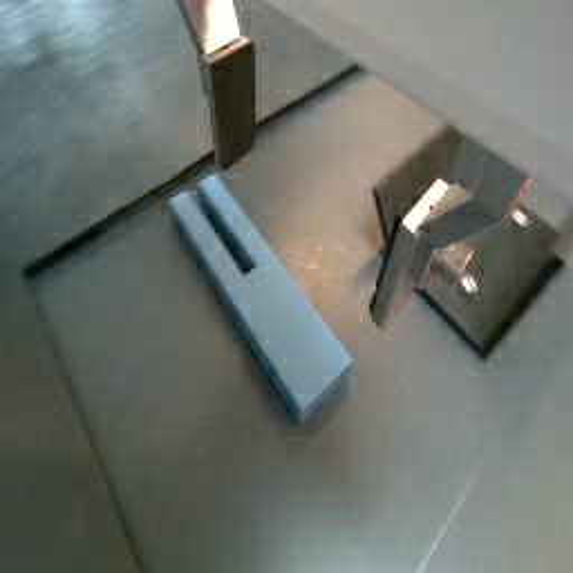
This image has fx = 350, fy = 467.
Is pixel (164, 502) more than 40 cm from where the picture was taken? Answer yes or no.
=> No
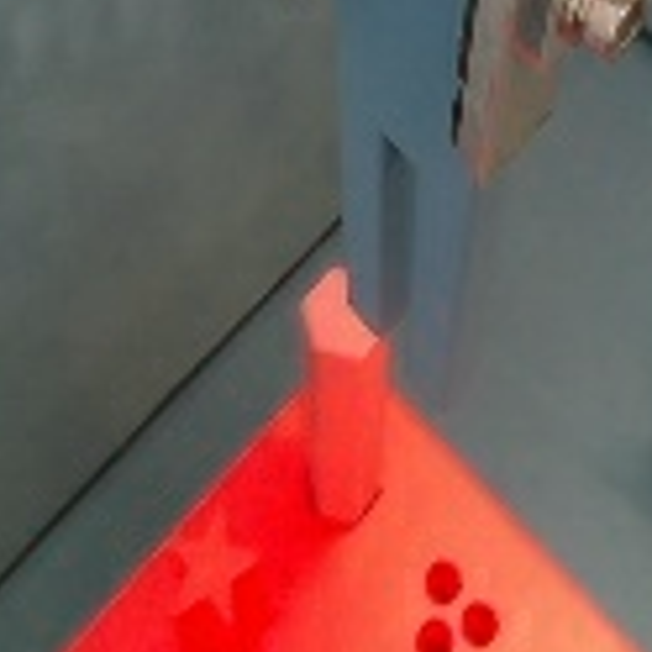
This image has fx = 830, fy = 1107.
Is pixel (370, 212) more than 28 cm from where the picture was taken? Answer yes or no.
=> No
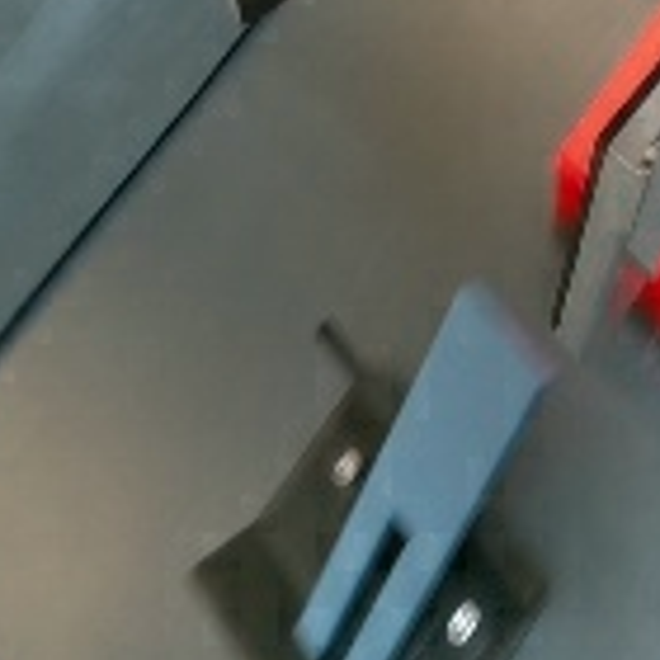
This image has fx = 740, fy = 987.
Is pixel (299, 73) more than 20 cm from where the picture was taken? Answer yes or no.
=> Yes
